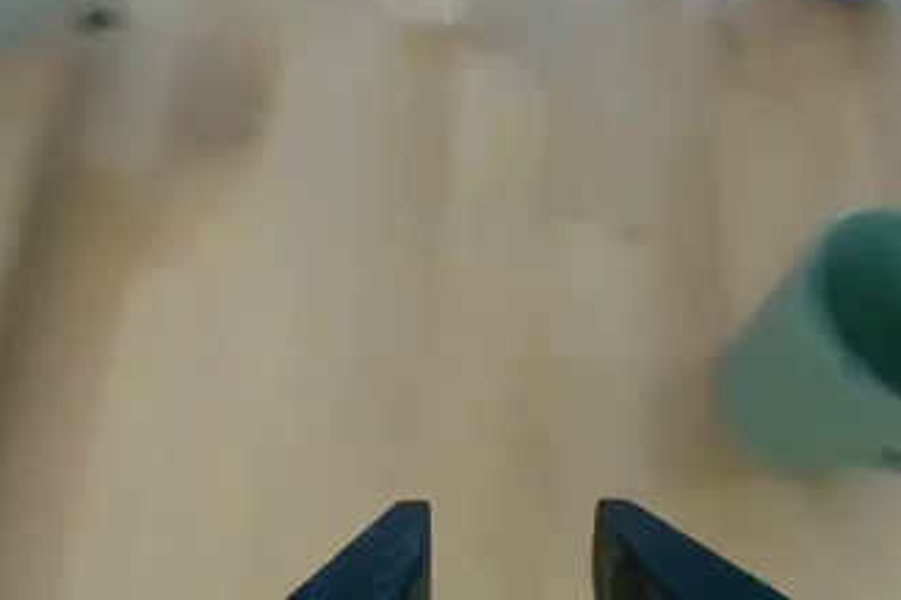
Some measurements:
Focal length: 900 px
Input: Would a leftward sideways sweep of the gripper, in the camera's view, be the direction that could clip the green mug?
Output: no
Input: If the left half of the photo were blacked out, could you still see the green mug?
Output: yes
